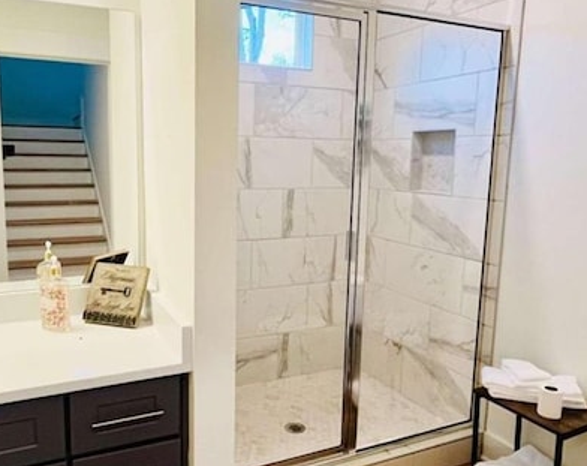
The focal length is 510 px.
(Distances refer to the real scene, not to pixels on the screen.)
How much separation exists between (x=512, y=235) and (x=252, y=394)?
5.60 feet

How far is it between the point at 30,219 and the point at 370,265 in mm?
2022

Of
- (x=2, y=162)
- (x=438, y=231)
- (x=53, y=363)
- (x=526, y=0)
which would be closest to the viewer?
(x=53, y=363)

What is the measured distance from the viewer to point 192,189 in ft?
4.54

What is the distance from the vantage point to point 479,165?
256cm

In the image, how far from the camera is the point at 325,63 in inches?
119

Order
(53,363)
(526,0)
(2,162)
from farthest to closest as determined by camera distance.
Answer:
(526,0) > (2,162) > (53,363)

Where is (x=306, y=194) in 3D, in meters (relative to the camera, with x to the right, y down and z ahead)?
(0.07, -0.24, 3.11)

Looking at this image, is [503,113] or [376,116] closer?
[503,113]

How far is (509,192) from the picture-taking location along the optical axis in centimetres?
239

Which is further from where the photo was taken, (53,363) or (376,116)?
(376,116)

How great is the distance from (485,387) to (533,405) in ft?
0.60

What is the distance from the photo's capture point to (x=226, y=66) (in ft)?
4.45

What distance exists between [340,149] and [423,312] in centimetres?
109

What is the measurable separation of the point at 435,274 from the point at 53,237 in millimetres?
1956

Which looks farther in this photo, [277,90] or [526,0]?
[277,90]

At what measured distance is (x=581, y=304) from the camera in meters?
2.10

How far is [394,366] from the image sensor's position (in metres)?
3.11

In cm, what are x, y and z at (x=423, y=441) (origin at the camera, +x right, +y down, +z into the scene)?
(61, 99, 246)

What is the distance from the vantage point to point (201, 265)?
4.61 ft

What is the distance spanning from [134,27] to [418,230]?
1852 mm

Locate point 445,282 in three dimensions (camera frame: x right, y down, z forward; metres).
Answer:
(0.81, 0.26, 2.78)

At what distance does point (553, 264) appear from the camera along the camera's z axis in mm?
2203
